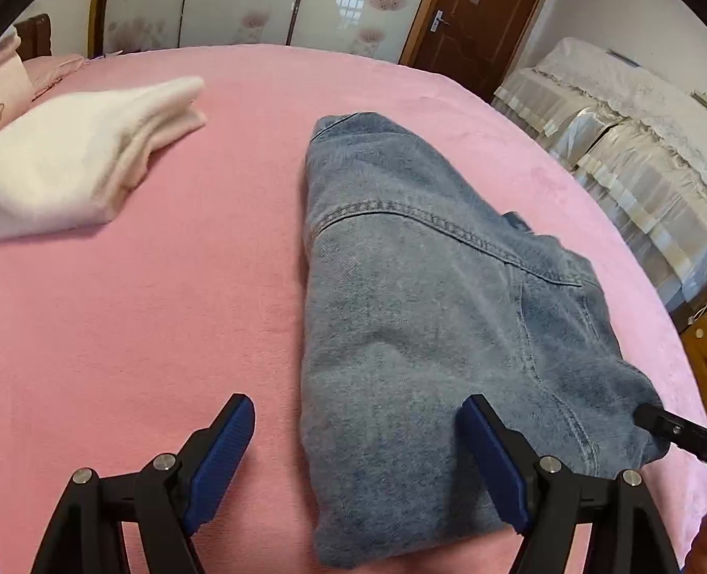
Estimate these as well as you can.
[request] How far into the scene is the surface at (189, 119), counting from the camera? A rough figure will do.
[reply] ~31 cm
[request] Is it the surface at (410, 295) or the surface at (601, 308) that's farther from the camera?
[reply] The surface at (601, 308)
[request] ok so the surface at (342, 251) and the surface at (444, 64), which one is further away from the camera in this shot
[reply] The surface at (444, 64)
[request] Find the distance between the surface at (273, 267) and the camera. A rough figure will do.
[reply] ~20 cm
